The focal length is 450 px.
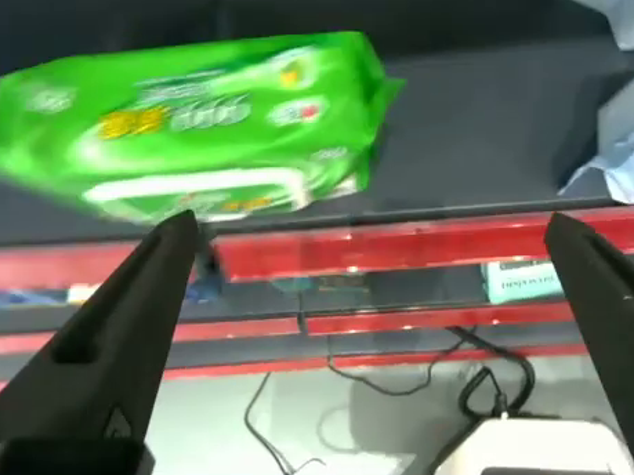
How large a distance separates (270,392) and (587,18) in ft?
3.672

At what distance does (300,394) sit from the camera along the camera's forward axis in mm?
1221

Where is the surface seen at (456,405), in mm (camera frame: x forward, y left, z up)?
(1174, -372, -446)

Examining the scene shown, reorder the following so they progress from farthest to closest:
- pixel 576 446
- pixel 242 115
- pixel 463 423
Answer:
pixel 463 423 → pixel 576 446 → pixel 242 115

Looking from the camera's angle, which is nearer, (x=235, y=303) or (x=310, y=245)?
(x=310, y=245)

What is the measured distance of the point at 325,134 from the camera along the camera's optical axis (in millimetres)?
229

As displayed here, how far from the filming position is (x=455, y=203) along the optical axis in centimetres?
30.3

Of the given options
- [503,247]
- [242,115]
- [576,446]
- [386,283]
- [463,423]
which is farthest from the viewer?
[463,423]

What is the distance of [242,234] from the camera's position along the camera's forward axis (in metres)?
0.317

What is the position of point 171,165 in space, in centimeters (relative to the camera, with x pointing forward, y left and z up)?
(23.5, 7.3, 3.7)

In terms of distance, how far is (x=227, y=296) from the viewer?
27.88 inches

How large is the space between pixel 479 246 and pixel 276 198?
147 millimetres

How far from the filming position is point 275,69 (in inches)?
9.34

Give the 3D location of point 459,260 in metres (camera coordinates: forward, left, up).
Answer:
(0.325, -0.104, -0.017)

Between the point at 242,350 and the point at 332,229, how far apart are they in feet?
2.513

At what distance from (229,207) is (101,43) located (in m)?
0.221

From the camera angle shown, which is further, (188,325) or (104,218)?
(188,325)

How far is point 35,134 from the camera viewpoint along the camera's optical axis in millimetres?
237

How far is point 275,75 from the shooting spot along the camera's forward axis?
9.33 inches

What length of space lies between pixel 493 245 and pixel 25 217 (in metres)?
0.335

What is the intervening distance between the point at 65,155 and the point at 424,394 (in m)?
1.136

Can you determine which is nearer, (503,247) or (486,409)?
(503,247)

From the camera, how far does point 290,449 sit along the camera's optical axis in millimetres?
1202
